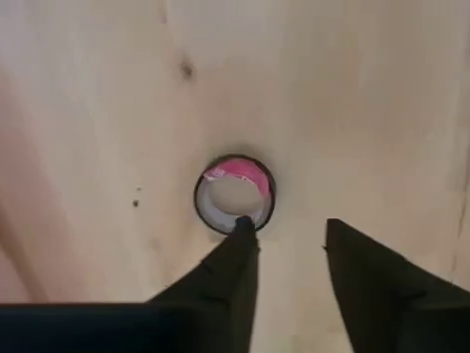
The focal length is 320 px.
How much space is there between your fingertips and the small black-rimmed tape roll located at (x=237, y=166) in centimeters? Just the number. 7.0
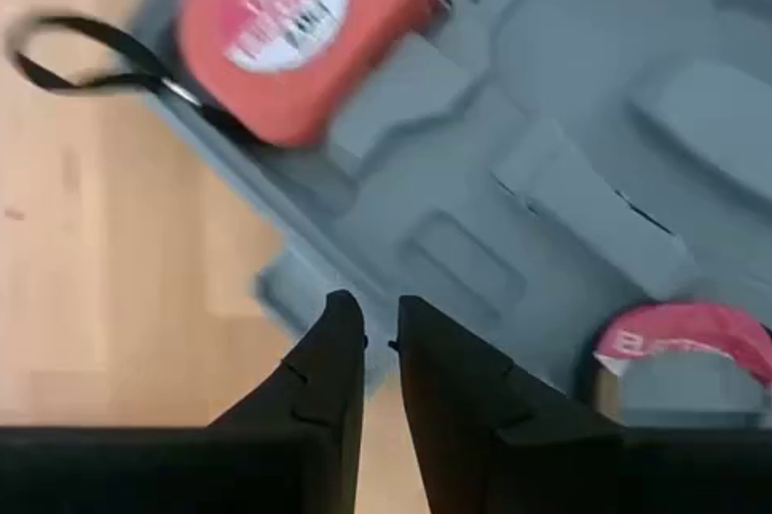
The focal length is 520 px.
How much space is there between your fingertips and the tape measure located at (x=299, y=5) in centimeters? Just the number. 8.4
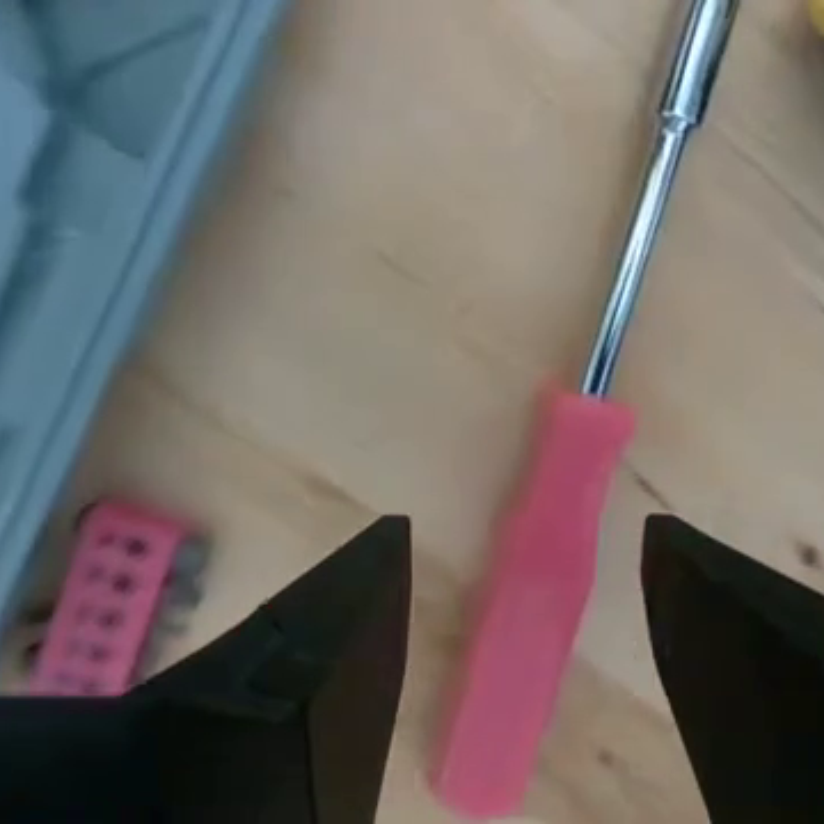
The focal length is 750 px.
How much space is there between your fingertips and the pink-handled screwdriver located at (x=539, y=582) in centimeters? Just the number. 4.1
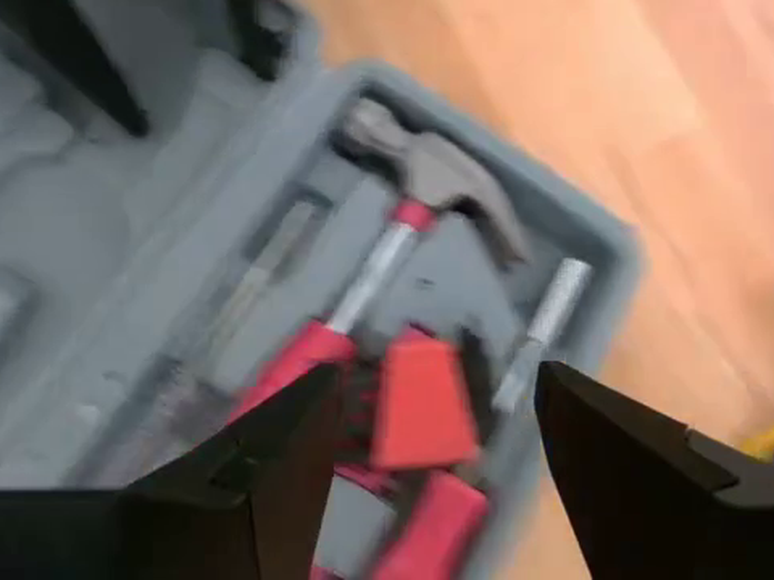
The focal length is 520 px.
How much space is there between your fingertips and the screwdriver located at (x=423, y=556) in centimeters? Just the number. 7.4
